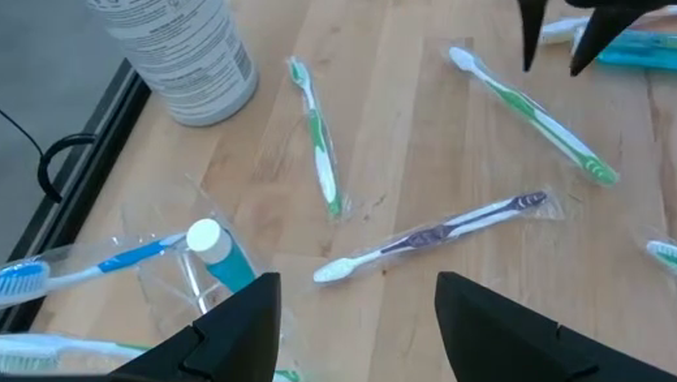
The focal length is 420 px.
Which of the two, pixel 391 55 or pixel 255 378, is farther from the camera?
pixel 391 55

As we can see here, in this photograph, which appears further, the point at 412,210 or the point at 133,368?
the point at 412,210

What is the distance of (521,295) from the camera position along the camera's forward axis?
0.962ft

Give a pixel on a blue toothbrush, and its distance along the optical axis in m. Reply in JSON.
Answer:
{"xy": [126, 258], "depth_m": 0.252}

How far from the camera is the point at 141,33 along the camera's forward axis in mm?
335

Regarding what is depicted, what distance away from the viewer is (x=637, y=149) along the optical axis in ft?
1.09

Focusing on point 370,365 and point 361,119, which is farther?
point 361,119

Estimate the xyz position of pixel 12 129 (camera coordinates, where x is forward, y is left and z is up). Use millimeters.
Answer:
(1840, 1482, 279)

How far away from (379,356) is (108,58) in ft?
7.08

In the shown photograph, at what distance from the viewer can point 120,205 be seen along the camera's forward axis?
40.2 centimetres

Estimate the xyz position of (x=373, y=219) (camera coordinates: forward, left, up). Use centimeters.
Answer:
(34.5, -2.8, -2.4)

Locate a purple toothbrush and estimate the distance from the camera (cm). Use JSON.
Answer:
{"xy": [438, 235], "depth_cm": 31.7}

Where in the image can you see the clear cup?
(179, 280)

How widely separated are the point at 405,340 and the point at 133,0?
1.040 ft

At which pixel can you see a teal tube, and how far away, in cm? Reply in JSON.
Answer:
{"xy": [220, 250], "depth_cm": 25.4}

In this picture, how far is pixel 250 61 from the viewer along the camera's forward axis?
0.43m

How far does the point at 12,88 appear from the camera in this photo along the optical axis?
2.00 m

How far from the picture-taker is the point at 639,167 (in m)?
0.33

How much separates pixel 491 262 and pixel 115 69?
206.5 cm

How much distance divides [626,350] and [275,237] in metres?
0.26

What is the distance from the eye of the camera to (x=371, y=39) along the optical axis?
1.491ft
